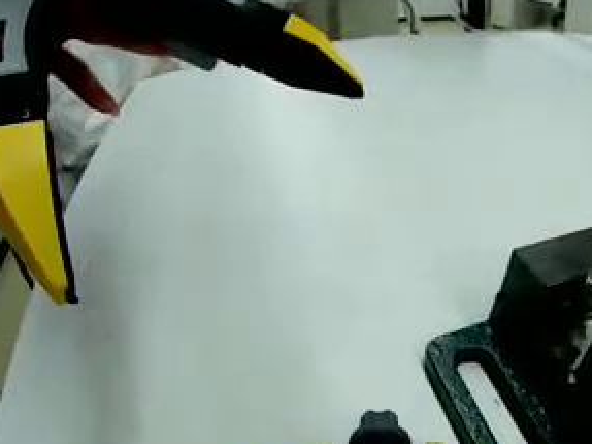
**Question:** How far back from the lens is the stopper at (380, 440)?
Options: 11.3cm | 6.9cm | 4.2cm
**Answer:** 11.3cm

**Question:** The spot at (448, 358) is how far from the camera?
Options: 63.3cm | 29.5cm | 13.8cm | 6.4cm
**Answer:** 13.8cm

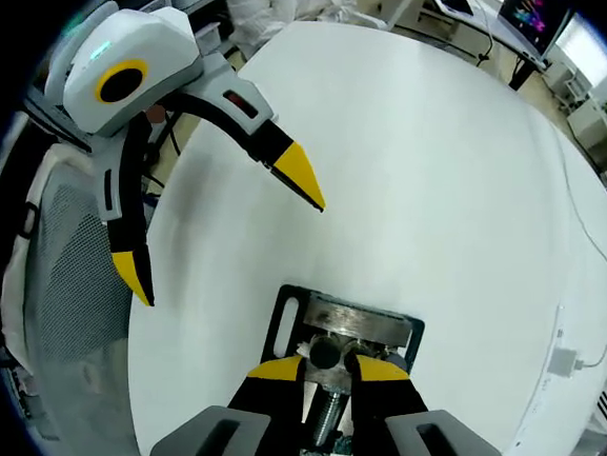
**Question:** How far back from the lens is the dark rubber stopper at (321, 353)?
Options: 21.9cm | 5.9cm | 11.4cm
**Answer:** 11.4cm

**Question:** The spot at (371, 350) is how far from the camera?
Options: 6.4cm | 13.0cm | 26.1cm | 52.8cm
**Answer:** 13.0cm

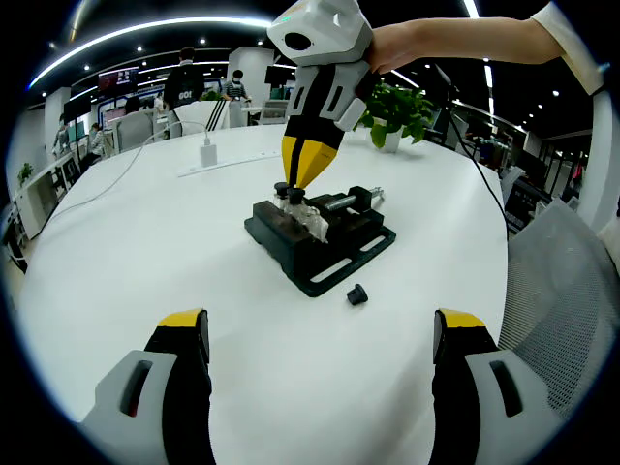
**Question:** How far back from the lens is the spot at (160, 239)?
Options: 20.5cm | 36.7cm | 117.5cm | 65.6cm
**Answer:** 20.5cm

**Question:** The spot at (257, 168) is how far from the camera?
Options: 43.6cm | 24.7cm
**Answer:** 43.6cm

